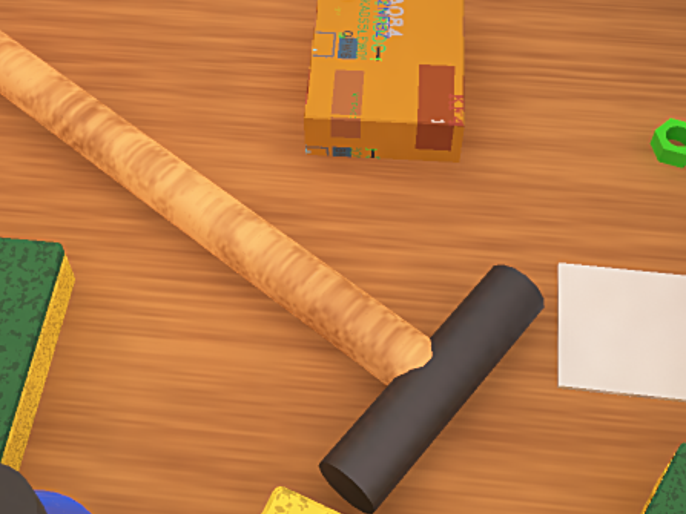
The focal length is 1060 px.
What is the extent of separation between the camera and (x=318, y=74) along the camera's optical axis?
0.483m

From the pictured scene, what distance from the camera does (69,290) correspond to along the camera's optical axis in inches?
17.70

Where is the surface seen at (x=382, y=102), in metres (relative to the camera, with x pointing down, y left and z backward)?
(-0.070, -0.018, -0.474)

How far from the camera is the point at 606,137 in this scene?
0.499 m

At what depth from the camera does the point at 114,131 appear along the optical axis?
469 mm

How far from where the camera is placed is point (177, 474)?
1.349 feet

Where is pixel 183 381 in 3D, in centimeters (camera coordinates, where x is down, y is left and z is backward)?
(5.0, 6.5, -43.2)

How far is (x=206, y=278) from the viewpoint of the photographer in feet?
1.503

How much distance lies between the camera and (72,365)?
43.6 cm

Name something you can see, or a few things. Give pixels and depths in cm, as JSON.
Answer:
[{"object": "hammer", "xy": [286, 275], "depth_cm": 43.1}, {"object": "tile", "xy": [629, 333], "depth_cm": 44.1}, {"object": "box", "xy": [387, 72], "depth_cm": 48.4}]

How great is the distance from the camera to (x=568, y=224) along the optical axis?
47.3 cm
